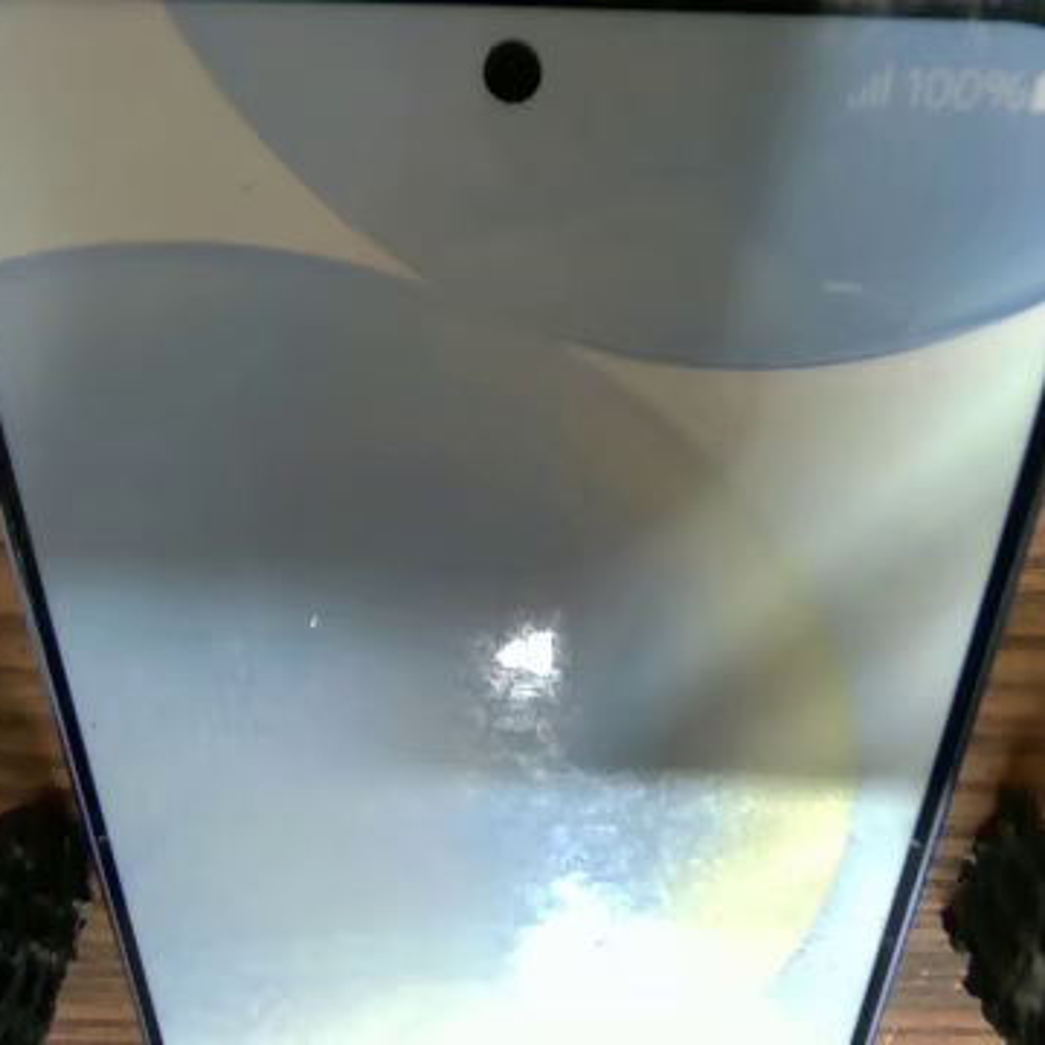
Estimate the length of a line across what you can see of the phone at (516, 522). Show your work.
Real size ≈ 8.4 cm
Edges: (7, 522), (1029, 522)
Size in the image = 1029 - 7 = 1022 px
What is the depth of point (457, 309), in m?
0.07
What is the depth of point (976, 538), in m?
0.08
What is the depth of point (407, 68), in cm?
6.0
